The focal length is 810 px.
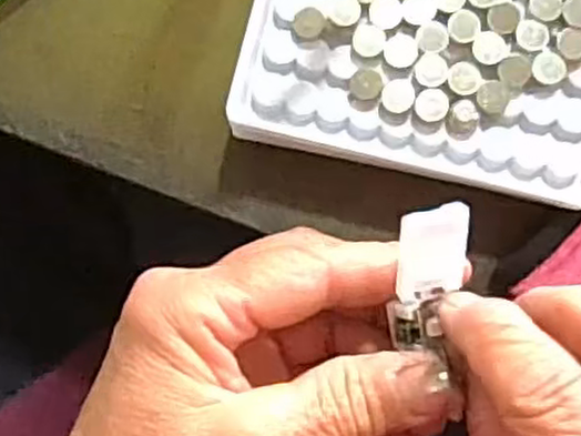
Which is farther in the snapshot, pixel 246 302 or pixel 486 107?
pixel 486 107

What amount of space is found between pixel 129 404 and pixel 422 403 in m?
0.080

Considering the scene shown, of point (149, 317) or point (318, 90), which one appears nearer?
point (149, 317)

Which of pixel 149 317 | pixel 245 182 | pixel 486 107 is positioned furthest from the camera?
pixel 245 182

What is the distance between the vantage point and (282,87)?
29.0cm

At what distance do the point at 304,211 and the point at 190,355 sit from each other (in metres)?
0.110

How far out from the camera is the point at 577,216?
11.27 inches

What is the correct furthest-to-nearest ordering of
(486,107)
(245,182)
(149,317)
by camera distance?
1. (245,182)
2. (486,107)
3. (149,317)

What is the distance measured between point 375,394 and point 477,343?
0.110 ft

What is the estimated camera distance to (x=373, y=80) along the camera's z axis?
284mm

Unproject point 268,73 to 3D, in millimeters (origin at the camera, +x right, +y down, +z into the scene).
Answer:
(-8, -52, 290)

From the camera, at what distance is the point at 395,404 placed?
226mm

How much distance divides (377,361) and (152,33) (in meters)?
0.161

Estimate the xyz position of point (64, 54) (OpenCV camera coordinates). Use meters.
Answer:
(-0.089, -0.064, 0.316)

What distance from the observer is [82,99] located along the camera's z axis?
31.3cm

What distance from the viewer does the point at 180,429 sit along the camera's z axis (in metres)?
0.207

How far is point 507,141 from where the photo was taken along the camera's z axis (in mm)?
286

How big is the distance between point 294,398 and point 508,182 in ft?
0.389

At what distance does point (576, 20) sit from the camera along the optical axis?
0.283 m

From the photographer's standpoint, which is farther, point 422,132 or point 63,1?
point 63,1

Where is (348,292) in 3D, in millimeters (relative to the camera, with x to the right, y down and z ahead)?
(16, 21, 232)

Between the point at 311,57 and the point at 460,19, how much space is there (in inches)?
2.08

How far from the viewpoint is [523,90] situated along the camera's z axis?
284 millimetres
